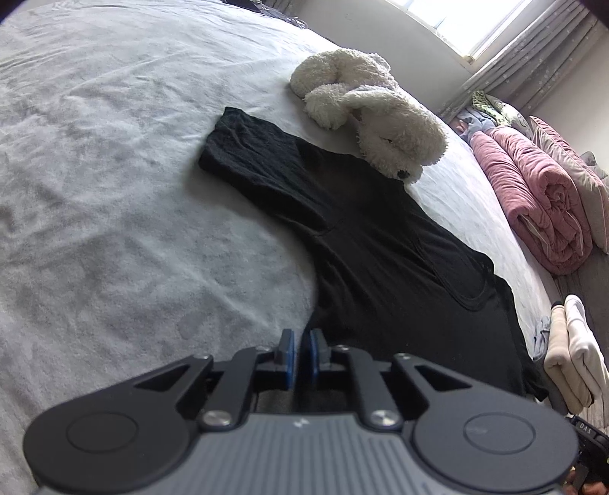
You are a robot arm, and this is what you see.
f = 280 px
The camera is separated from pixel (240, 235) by 18.9cm.
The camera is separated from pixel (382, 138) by 33.5cm.
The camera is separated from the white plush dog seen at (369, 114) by 32.4cm.
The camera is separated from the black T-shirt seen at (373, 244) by 25.4cm.
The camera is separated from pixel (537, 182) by 67.7cm.
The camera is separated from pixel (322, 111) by 32.6cm.
